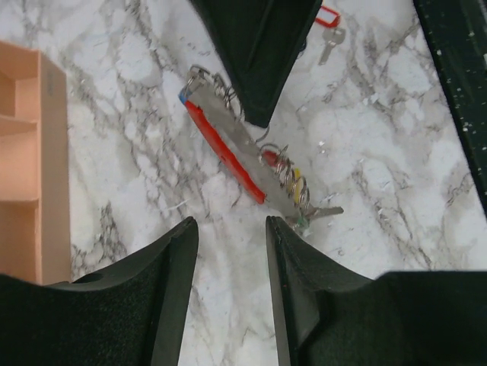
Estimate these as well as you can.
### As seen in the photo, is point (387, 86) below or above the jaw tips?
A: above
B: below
A

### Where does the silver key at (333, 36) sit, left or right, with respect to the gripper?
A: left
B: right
B

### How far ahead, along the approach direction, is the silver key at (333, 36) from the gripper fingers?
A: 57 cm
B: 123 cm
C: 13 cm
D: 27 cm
D

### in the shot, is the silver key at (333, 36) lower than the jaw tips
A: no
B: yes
A

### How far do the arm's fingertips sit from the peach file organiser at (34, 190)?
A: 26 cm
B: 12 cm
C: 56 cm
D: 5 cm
A

